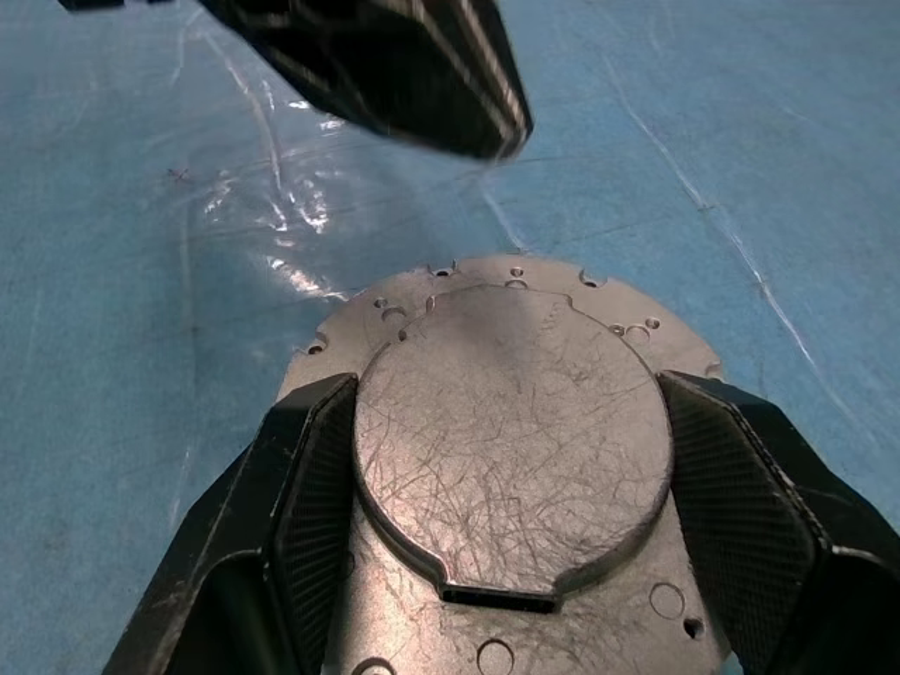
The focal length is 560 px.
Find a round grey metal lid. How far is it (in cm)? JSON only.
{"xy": [513, 453], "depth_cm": 8.8}
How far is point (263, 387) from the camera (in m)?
0.15
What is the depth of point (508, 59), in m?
0.07
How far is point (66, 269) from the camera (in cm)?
17.5
